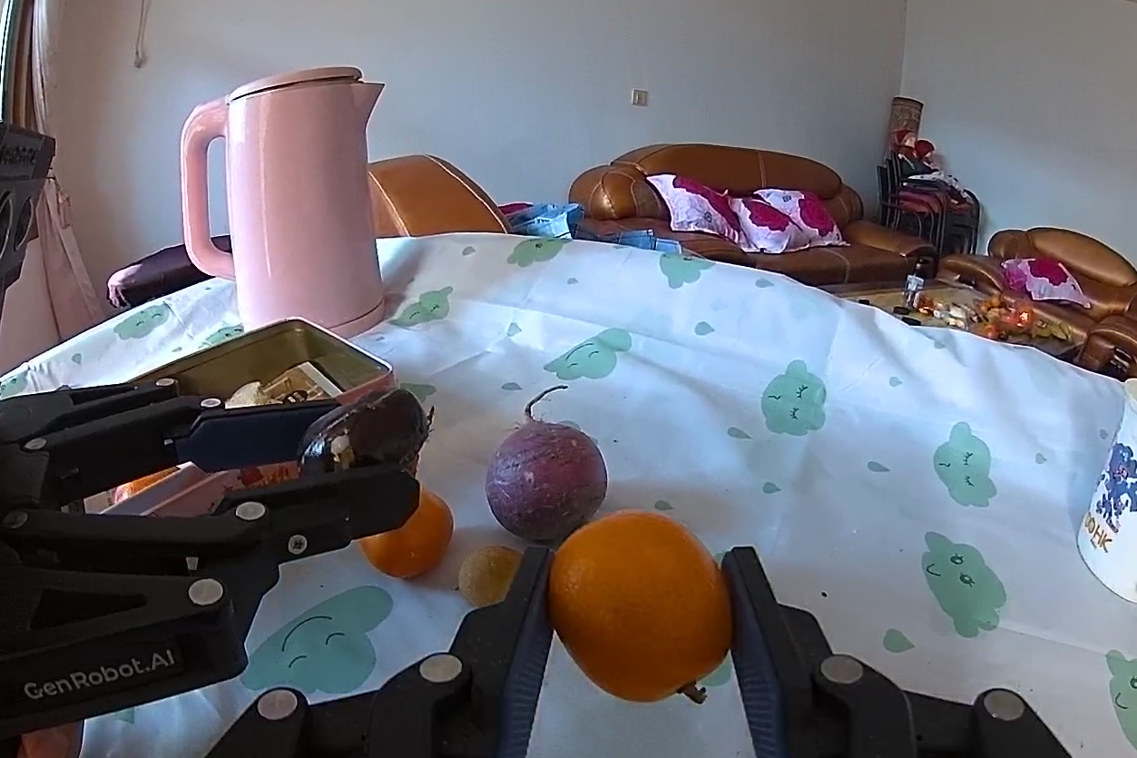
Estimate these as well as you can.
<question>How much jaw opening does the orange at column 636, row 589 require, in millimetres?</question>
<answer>About 33 mm</answer>
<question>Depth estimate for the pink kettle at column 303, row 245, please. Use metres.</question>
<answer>About 0.371 m</answer>
